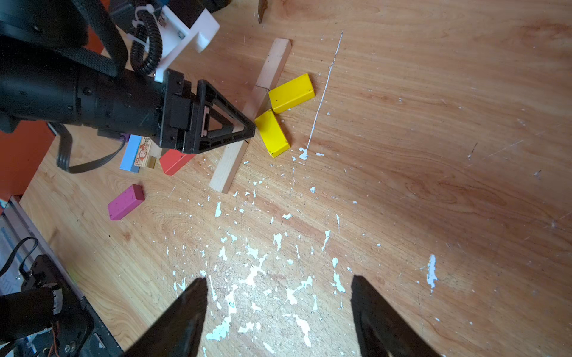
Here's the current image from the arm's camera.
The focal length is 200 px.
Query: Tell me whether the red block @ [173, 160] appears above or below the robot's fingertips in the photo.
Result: The red block @ [173, 160] appears above the robot's fingertips in the photo.
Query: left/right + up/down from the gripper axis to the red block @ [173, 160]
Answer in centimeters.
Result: In the end effector's frame, pointing the fingers straight at the red block @ [173, 160] calls for a shift of 16.9 cm to the left and 3.4 cm down.
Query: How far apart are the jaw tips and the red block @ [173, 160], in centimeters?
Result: approx 28.3 cm
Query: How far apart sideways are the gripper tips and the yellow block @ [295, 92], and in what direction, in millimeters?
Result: Just about 18 mm to the right.
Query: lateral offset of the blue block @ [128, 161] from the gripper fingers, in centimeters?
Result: Roughly 26.8 cm to the left for the blue block @ [128, 161].
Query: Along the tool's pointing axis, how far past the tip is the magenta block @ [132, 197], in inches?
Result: Looks like 8.3 in.
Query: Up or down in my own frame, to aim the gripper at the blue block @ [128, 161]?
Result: To aim directly at the blue block @ [128, 161], the end effector must shift, in its own frame, down.
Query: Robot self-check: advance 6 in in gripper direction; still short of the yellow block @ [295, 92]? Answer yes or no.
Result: yes
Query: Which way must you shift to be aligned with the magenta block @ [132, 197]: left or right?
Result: Left!
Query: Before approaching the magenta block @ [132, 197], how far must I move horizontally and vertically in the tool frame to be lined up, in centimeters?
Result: To line the gripper up with the magenta block @ [132, 197] in its own frame, it should move 24.2 cm to the left and 8.9 cm down.
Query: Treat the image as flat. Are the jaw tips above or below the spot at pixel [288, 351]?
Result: In the image, the jaw tips are above the spot at pixel [288, 351].
